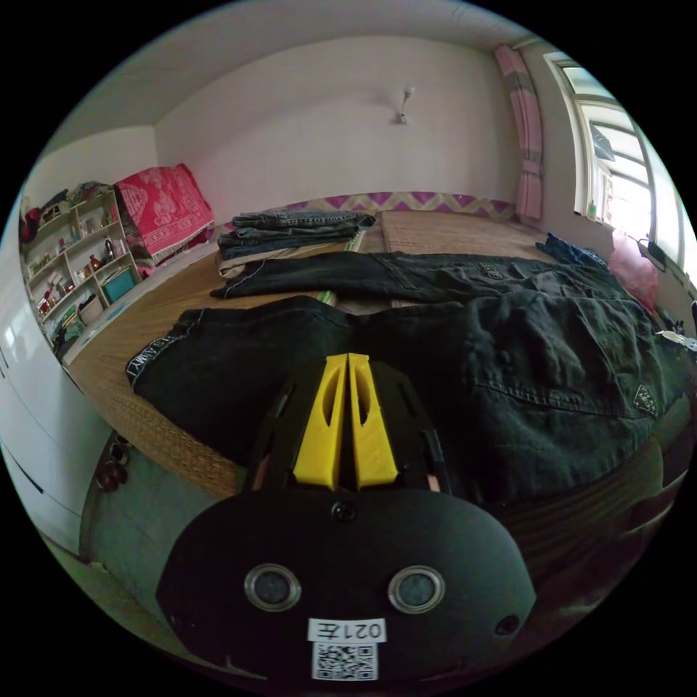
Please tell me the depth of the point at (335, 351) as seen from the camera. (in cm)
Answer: 21.0 centimeters
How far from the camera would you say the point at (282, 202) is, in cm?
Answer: 172.3 centimeters
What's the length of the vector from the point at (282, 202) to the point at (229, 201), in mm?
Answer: 660 millimeters
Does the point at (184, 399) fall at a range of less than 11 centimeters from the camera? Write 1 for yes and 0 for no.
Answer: 0
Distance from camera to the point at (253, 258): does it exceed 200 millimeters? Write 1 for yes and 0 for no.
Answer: 1
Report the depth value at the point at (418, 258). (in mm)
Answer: 411 millimeters
